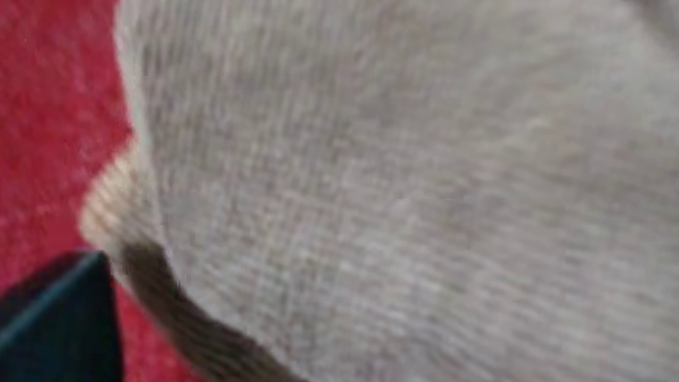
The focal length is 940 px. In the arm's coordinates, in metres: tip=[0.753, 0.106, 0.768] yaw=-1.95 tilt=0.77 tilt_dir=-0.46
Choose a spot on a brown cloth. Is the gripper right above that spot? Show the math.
Brown cloth: pixel (533, 146)
Spot straight below the gripper: (480, 308)
Gap right in the picture ≈ 0.006 m
Gap up in the picture ≈ 0.018 m
Picture right, in the arm's axes = (cos(yaw), sin(yaw)) = (cos(-1.95), sin(-1.95)) = (-0.370, -0.929)
Picture up, in the arm's axes = (-sin(yaw), cos(yaw)) = (0.929, -0.370)
Move = gap right × picture right + gap up × picture up = 0.006 × (-0.370, -0.929) + 0.018 × (0.929, -0.370) = (0.015, -0.012) m
Goal = tip + move = (0.753, 0.106) + (0.015, -0.012) = (0.768, 0.094) m
Length of the move = √(0.015² + (-0.012)²) = 0.019 m
Lined up (within 0.02 m)? 0.019 < 0.02, so yes
